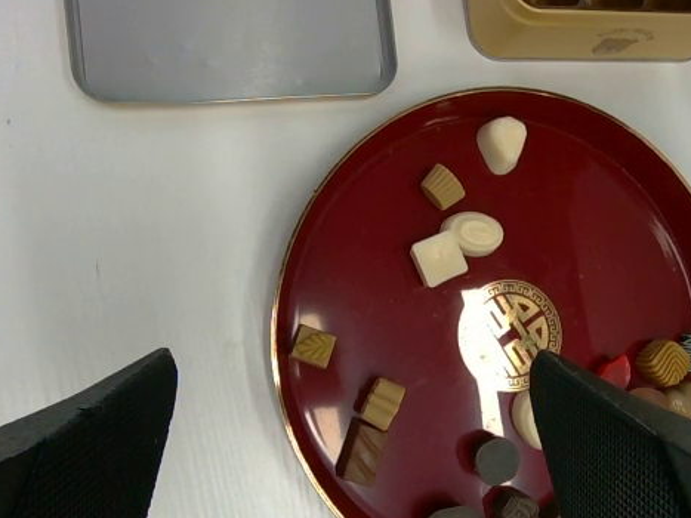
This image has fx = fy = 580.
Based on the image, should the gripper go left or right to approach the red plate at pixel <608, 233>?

Right

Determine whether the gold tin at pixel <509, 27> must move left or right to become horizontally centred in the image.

Left

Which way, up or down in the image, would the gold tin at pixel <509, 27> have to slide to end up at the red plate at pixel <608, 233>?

Down

